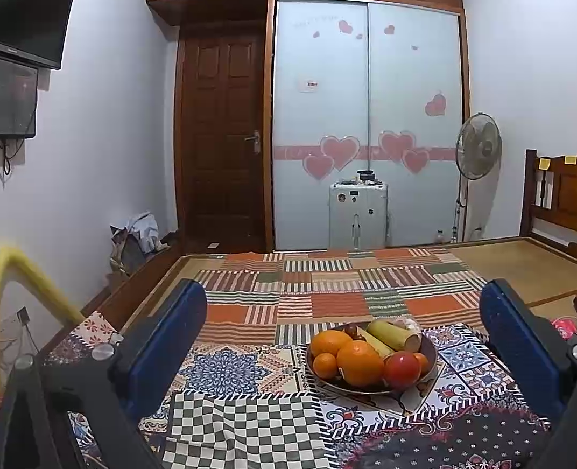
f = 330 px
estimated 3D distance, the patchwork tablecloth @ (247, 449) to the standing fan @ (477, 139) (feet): 7
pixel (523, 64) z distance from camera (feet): 5
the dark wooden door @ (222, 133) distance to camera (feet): 9
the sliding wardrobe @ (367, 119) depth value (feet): 7
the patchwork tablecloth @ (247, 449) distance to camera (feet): 1
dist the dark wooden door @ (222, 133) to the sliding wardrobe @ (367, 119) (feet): 4
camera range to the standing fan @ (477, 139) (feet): 6
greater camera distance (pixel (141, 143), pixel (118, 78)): pixel (141, 143)
